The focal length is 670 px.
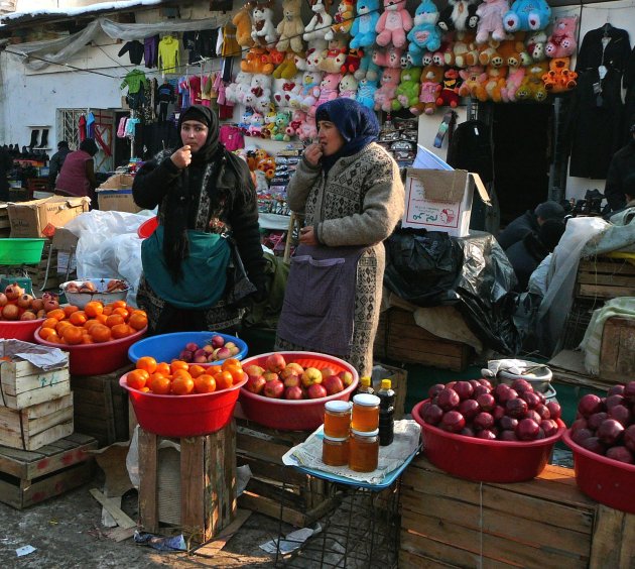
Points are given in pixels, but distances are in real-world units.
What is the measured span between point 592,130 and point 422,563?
19.8ft

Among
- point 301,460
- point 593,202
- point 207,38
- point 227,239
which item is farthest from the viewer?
point 207,38

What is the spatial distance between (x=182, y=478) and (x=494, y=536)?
136cm

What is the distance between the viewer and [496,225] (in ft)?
28.1

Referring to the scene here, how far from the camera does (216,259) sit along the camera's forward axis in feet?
12.7

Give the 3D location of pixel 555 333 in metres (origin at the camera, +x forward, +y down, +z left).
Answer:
(5.36, 0.39, -1.91)

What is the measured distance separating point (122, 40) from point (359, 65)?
19.5ft

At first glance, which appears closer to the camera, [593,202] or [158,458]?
[158,458]

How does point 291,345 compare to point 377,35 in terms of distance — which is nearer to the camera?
point 291,345

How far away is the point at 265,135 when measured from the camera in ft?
34.4

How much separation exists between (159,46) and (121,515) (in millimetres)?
10325

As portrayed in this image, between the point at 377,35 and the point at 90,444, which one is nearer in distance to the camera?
the point at 90,444

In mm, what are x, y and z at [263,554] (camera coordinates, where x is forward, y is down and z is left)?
(3035, 1222, 244)

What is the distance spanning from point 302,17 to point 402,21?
2297 millimetres

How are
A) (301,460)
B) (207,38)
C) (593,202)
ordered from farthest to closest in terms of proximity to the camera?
1. (207,38)
2. (593,202)
3. (301,460)

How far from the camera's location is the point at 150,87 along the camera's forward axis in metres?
12.4

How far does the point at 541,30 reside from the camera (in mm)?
7516

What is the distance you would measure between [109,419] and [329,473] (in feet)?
5.63

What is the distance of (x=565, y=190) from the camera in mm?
7961

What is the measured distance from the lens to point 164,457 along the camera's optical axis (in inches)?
121

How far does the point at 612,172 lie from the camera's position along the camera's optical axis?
6.48 meters

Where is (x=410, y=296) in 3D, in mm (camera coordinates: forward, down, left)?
(4680, 81, -651)

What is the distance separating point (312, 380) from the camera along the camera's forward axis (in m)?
3.15
